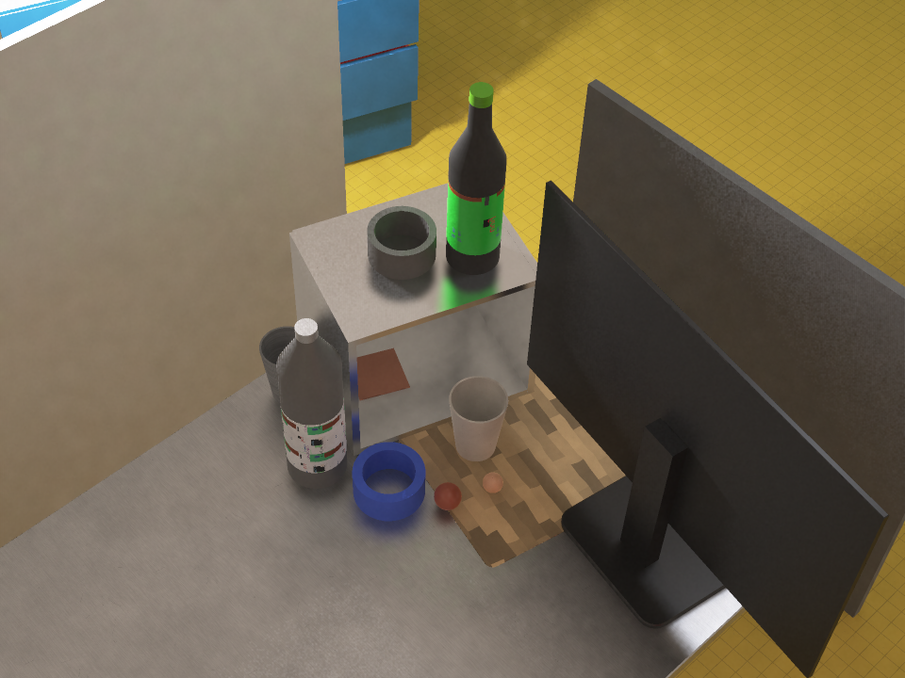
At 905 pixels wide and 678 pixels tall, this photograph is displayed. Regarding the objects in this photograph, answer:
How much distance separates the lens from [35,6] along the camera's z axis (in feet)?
8.721

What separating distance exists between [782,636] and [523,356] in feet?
1.917

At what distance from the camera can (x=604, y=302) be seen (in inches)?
71.20

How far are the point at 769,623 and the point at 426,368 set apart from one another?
0.670m

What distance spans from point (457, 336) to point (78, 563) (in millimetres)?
667

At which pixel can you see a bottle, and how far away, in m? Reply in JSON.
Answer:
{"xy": [476, 189], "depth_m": 1.856}

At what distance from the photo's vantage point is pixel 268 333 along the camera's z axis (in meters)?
2.110

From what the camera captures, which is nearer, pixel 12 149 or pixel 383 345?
pixel 12 149

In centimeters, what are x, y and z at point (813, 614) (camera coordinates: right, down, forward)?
(43.0, 32.9, 170.0)

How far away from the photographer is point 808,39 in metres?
3.721

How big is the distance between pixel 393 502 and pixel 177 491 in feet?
1.048

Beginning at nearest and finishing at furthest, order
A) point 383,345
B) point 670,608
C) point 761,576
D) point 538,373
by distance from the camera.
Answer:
point 761,576 < point 670,608 < point 538,373 < point 383,345

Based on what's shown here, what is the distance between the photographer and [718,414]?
5.538 ft

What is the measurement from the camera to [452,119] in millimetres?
3486

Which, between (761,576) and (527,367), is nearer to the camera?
(761,576)

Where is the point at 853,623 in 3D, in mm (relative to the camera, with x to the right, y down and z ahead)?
(739, 525, 2626)

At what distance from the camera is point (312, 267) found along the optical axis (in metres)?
1.983

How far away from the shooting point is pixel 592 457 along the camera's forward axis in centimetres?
211.0
